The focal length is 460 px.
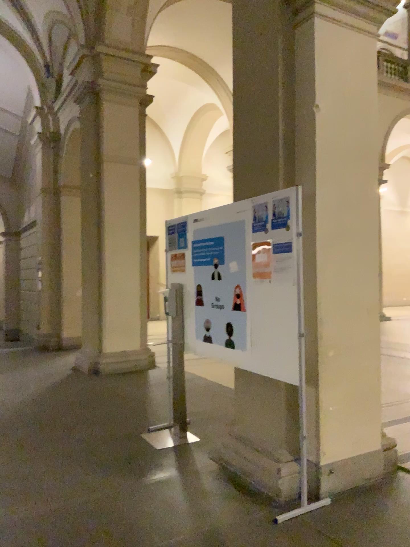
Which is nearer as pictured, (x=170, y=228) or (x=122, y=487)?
(x=122, y=487)

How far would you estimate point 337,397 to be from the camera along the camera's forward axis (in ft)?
9.69

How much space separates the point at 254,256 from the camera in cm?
298

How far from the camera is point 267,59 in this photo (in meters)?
3.06

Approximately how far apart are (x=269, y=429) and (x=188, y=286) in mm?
1368

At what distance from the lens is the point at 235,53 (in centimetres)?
335

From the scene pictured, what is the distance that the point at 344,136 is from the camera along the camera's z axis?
302 cm

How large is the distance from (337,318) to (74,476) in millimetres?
2105

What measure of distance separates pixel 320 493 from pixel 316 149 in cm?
217

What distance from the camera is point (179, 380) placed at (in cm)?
394

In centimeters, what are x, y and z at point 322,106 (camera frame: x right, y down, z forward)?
(76, -103, 293)

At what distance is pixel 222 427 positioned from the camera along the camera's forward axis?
4.08 metres

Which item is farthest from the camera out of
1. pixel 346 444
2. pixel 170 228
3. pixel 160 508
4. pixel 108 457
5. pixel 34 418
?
pixel 34 418

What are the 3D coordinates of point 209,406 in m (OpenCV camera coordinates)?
(0.05, 1.43, 4.71)

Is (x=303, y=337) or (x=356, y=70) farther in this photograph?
(x=356, y=70)

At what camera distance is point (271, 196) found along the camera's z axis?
2918 mm

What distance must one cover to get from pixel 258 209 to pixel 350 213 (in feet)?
2.05

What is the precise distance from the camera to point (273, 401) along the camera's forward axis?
298 centimetres

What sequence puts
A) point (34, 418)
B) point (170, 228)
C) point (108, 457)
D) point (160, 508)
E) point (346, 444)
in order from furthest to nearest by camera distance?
1. point (34, 418)
2. point (170, 228)
3. point (108, 457)
4. point (346, 444)
5. point (160, 508)

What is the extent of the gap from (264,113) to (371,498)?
8.44 feet

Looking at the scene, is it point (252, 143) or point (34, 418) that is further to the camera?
point (34, 418)

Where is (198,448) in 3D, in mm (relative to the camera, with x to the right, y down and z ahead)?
(-44, 1444, 3635)

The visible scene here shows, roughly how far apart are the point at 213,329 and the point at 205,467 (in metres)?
1.00
